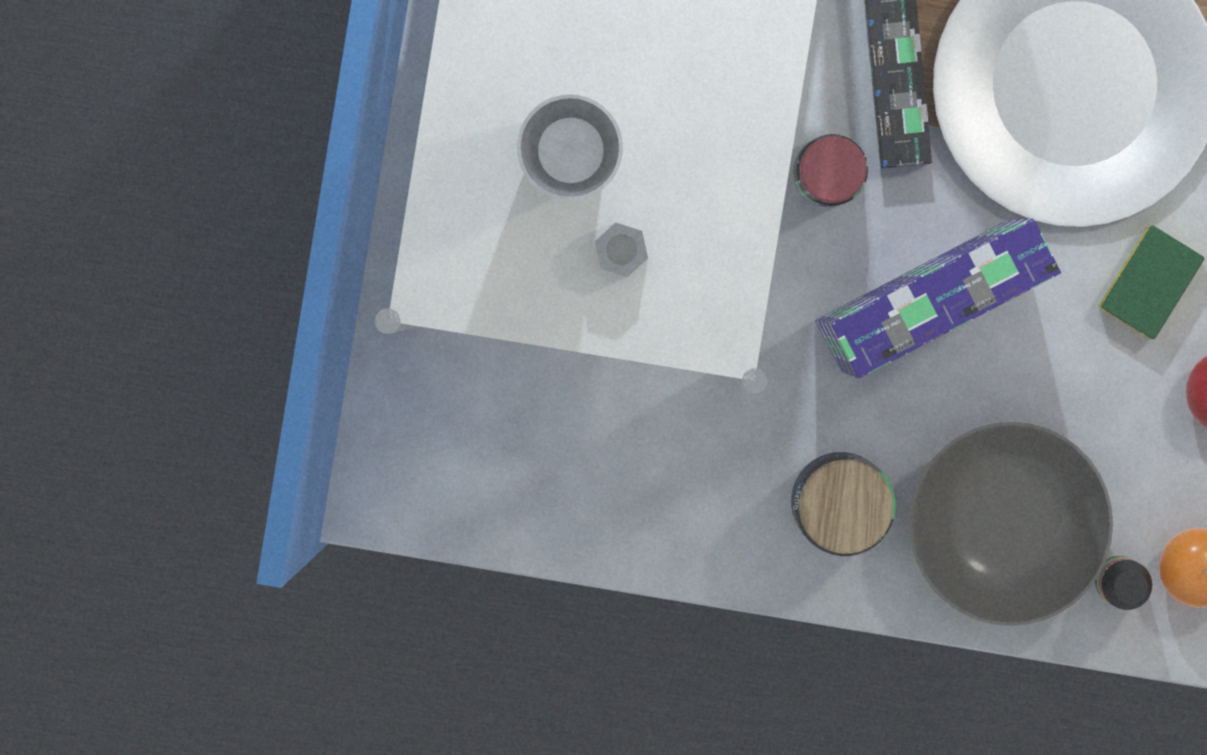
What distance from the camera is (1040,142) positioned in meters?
4.017

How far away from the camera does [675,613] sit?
478.1cm

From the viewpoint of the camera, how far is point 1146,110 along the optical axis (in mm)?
4016

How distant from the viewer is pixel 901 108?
3.984 metres

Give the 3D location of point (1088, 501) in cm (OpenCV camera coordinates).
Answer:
(43.5, 11.1, 400.1)

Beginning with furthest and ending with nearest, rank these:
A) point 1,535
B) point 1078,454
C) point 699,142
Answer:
point 1,535 > point 1078,454 > point 699,142

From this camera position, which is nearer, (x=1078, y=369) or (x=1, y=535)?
(x=1078, y=369)

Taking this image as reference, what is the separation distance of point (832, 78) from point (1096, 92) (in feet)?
0.780

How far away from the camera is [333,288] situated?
11.861 ft

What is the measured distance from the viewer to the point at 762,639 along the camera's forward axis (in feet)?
15.688

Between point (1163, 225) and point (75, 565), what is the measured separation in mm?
1355

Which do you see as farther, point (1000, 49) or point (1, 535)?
point (1, 535)

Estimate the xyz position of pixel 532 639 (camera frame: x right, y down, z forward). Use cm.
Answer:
(-7.6, 28.1, 478.2)

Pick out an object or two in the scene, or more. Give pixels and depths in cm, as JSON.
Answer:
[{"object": "cup", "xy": [570, 147], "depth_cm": 354.1}, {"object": "sponge", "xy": [1151, 282], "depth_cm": 399.4}]

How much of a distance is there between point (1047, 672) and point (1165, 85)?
37.89 inches

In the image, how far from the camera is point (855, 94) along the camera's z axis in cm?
402.1

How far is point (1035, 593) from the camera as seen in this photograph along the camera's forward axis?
400.9 cm

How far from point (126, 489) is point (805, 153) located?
1.143 m
